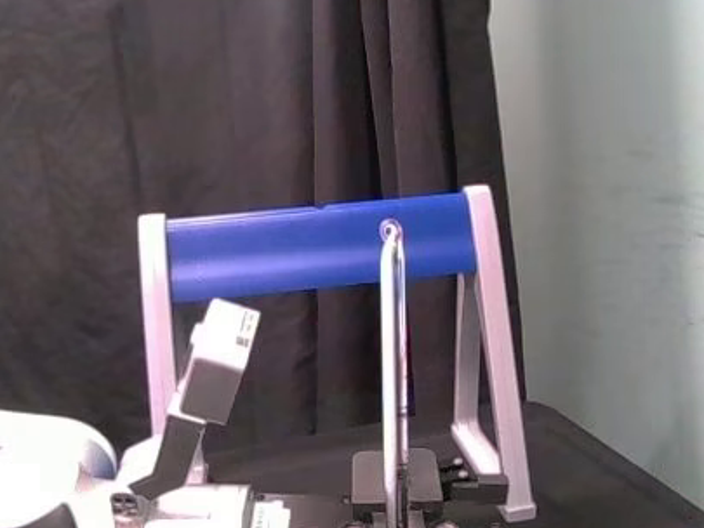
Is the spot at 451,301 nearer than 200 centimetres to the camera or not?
yes
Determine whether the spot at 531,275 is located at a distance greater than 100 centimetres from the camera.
yes
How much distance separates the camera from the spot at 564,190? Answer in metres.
1.209 metres
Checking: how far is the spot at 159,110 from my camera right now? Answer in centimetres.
122.0 centimetres
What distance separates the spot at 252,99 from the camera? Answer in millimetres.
1193 millimetres
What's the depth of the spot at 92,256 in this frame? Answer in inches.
50.3 inches
